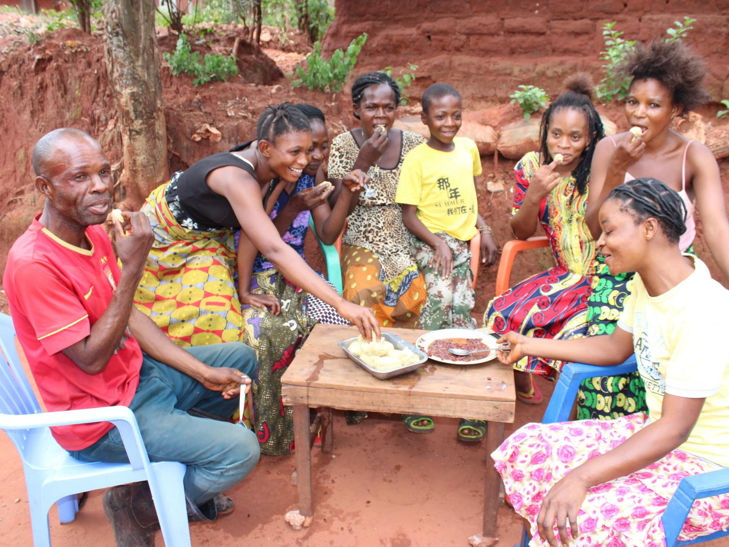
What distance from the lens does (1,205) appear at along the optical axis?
5.05 metres

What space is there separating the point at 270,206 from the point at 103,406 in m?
1.51

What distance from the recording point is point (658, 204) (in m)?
1.85

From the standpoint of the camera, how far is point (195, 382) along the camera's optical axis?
2518mm

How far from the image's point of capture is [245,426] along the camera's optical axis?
267 centimetres

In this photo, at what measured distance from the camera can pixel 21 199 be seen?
5025 mm

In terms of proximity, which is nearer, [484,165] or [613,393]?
[613,393]

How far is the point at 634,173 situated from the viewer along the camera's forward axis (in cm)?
285

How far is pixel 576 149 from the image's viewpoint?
304 centimetres

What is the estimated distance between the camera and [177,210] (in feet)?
9.85

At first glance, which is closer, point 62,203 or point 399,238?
point 62,203

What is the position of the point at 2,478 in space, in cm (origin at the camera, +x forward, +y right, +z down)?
(289, -187, 106)

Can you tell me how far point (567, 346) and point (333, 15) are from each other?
6597 mm

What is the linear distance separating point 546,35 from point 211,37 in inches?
141

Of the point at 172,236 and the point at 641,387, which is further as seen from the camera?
the point at 172,236

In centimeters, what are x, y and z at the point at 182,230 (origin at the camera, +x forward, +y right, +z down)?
(305, -100, -24)

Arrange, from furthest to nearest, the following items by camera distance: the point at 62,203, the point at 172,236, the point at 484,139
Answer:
the point at 484,139
the point at 172,236
the point at 62,203

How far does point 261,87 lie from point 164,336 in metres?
3.42

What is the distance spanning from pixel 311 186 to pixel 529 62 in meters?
2.91

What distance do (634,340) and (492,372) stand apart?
22.7 inches

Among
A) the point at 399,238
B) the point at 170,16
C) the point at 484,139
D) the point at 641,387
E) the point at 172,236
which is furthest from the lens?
the point at 170,16

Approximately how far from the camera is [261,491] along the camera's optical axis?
9.20ft

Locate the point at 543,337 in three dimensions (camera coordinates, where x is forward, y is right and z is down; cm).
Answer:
(296, 96, 34)
